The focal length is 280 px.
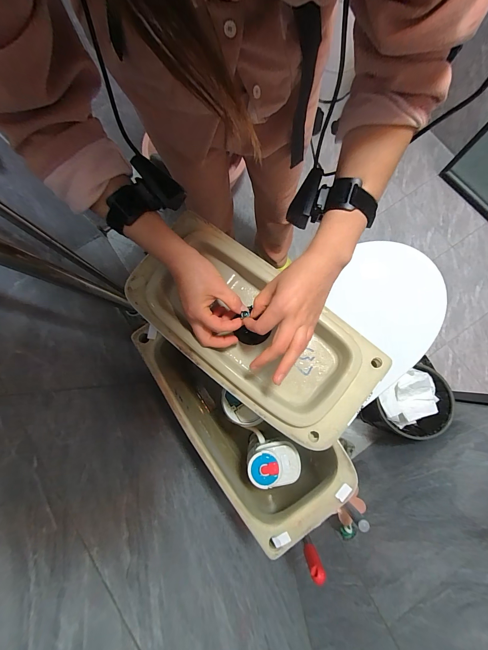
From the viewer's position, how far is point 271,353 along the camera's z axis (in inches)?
13.02

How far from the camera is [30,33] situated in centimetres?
22.4

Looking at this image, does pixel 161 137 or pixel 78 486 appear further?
pixel 161 137

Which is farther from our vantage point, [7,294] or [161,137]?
[161,137]

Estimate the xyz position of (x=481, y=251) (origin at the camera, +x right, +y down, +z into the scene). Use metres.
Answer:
(1.074, -0.334, 1.251)

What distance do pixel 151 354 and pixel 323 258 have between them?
29.2 centimetres

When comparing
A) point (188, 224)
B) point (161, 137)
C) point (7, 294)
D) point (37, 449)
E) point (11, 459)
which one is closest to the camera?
point (11, 459)

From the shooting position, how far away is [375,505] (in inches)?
30.13

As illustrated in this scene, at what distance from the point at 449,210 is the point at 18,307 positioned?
5.393 ft

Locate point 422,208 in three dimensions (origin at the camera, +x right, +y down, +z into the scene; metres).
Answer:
(0.828, -0.544, 1.284)

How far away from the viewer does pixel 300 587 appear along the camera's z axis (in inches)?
26.44

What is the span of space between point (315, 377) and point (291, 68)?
442mm

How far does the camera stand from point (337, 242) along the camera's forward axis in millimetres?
319

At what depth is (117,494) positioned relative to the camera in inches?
12.07

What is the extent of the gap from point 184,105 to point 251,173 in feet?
1.052

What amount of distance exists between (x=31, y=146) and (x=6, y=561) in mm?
357

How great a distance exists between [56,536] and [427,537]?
70.9 cm

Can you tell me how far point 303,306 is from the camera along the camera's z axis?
0.326 meters

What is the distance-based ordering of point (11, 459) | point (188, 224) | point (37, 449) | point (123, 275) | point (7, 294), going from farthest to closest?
point (123, 275) > point (188, 224) > point (7, 294) > point (37, 449) > point (11, 459)

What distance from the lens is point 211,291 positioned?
35.8 cm

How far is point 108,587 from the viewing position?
0.748 ft

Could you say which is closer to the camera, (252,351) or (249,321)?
(249,321)

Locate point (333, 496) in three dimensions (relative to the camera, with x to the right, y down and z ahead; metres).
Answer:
(0.126, 0.241, 0.388)
